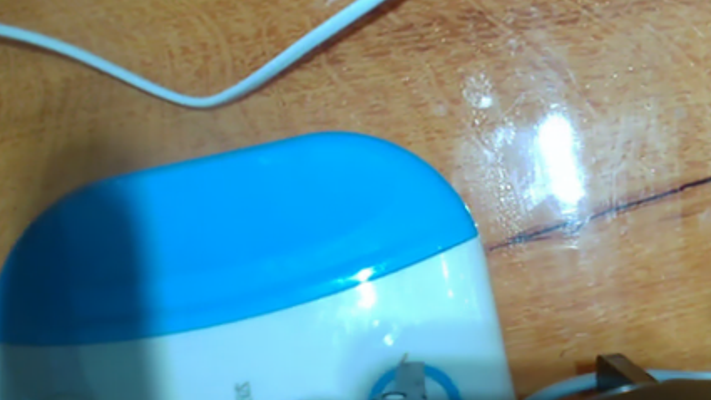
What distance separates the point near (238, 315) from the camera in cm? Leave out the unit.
21.8
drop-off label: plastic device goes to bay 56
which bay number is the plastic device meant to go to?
Bay 56.
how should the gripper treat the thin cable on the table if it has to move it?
Grip it lightly and move it slowly, without yanking or sharply bending it.
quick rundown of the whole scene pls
A rounded plastic device with a blue and white body sits on a shiny wood-grain surface. A pale cable runs across the top left, and a bright light reflection and a dark crack-like line show on the right. Part of a dark object and a pale curved edge are visible at the bottom right.
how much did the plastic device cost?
Can't tell from the photo.
